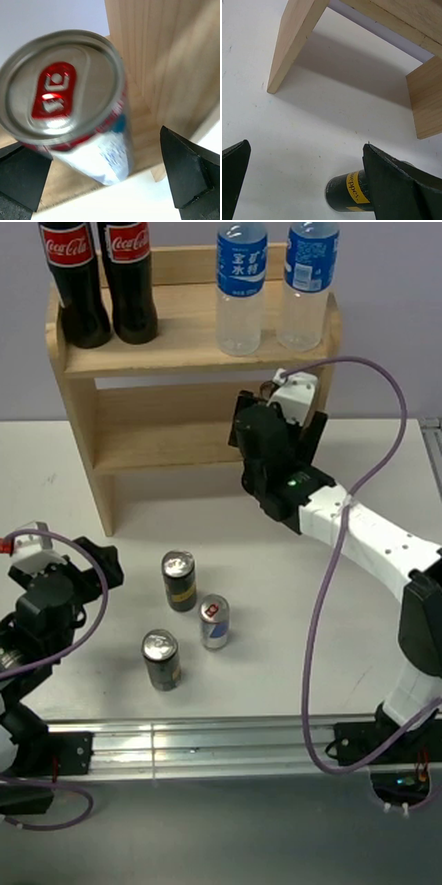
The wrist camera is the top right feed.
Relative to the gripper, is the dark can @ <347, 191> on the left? no
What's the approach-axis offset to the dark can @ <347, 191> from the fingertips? Around 2.2 centimetres forward.
